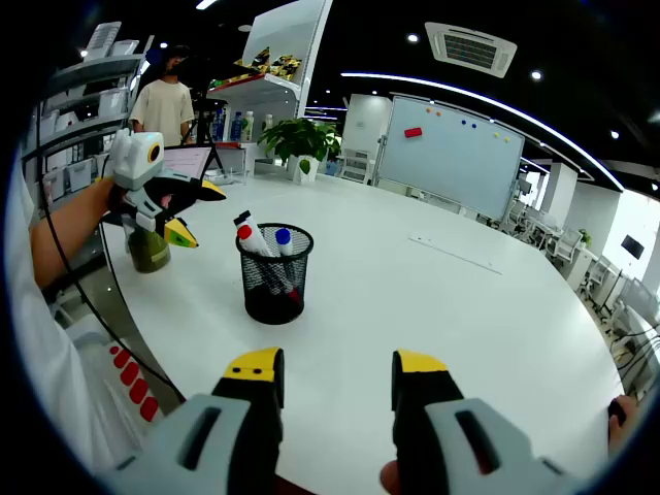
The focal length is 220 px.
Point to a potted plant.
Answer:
[298,138]

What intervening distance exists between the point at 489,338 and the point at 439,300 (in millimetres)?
96

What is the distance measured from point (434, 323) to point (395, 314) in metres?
0.05

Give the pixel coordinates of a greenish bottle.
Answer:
(149, 248)

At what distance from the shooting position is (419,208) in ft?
2.23

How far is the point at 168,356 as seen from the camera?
140 millimetres

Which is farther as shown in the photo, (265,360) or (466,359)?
(466,359)

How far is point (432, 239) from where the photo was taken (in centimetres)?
47.6

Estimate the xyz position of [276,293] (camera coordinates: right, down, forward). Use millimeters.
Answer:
(-60, 43, 197)

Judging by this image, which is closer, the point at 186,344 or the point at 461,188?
the point at 186,344

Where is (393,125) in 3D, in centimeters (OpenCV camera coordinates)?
(33.9, -78.1, 120.2)

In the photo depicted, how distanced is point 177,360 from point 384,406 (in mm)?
193

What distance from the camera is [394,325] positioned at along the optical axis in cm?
23.8

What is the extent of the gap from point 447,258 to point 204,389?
444 mm

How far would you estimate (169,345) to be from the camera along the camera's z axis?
14.9 centimetres

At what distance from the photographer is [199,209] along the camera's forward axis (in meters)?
0.42

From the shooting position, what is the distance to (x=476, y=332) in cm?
23.5

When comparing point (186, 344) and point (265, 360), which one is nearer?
point (265, 360)

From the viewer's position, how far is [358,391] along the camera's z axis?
0.528 feet
